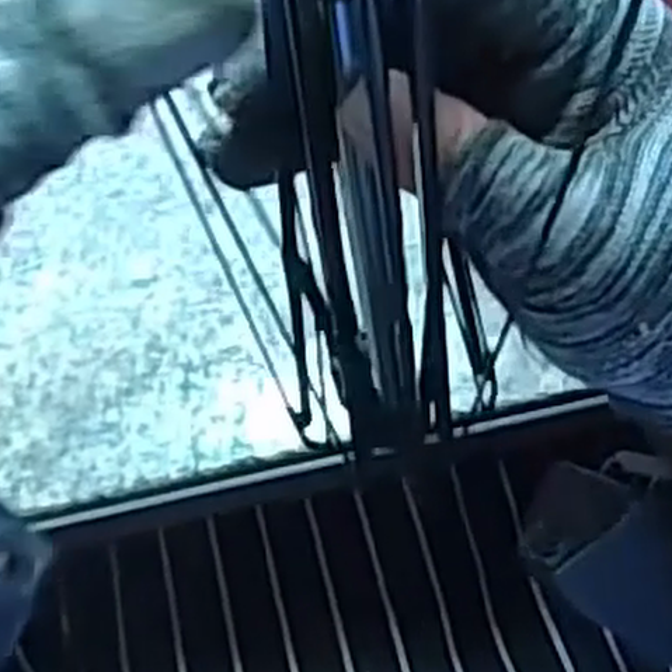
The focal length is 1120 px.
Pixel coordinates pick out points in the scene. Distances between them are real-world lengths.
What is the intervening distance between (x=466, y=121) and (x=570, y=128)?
2.2cm

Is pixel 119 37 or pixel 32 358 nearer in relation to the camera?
pixel 119 37

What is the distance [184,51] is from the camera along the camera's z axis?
153 millimetres

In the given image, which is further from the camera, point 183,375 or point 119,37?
point 183,375

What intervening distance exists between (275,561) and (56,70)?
44.4 centimetres

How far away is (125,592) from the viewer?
0.568m

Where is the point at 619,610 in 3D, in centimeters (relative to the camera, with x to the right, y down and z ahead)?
(6.6, 6.3, 26.3)

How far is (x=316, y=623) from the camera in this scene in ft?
1.817

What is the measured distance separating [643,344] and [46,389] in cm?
25.4

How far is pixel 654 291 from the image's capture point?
0.688 ft

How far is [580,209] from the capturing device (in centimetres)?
20.3

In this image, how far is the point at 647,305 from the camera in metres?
0.211

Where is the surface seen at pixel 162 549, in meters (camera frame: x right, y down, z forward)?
(-0.083, 0.102, 0.579)

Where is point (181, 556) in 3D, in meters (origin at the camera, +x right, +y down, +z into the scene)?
(-0.073, 0.105, 0.578)

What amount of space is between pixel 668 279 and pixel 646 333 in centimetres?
1.2

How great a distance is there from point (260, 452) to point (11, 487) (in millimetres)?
83

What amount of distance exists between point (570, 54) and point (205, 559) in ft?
1.372

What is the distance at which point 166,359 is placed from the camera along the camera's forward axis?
1.351ft

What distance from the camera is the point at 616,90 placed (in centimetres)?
21.0

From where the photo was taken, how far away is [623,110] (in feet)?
0.691
